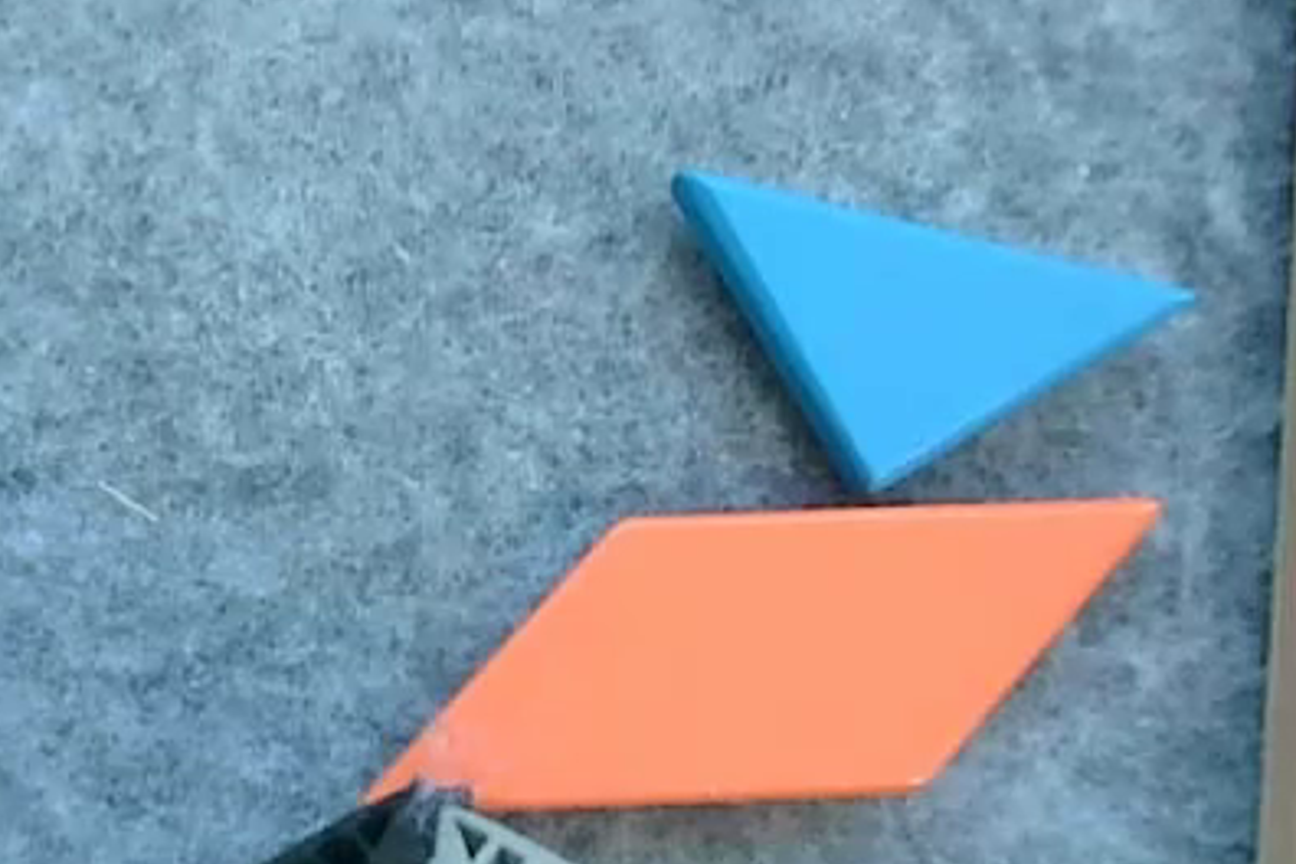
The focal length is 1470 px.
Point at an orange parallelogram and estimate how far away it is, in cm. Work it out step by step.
Position in the image: (780, 656)
Edge pixels: (758, 511), (770, 798)
Size in pixels = sqrt((770 - 758)**2 + (798 - 511)**2) = 287 px
Real size ~ 2.5 cm
Distance = focal length * real size / size in pixels = 1470 * 2.5 / 287 = 12.8 cm
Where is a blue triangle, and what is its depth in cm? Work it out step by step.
Position in the image: (914, 328)
Edge pixels: (868, 494), (934, 227)
Size in pixels = sqrt((934 - 868)**2 + (494 - 227)**2) = 275 px
Real size ~ 2.4 cm
Distance = focal length * real size / size in pixels = 1470 * 2.4 / 275 = 12.8 cm
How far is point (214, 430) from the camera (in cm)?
13.8
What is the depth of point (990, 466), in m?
0.138
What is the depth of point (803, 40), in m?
0.142
